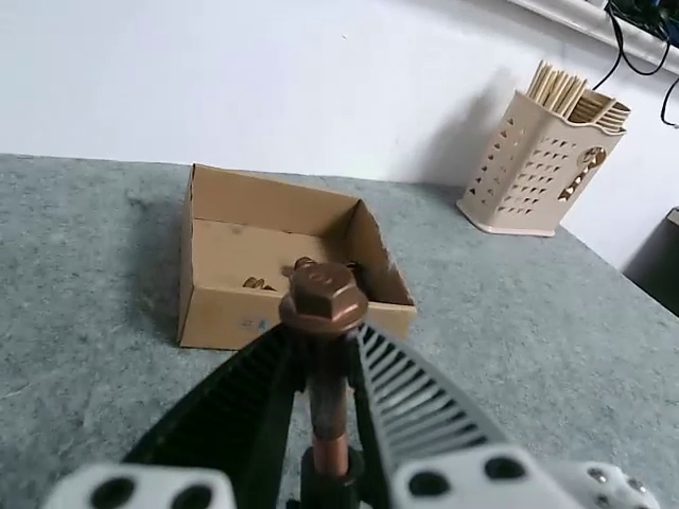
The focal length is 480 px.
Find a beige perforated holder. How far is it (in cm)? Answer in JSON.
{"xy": [536, 171], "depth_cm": 56.6}
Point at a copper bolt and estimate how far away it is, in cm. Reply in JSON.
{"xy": [324, 302], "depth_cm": 10.4}
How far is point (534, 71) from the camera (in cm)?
62.3
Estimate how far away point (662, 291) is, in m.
1.288
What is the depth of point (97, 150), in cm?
43.6
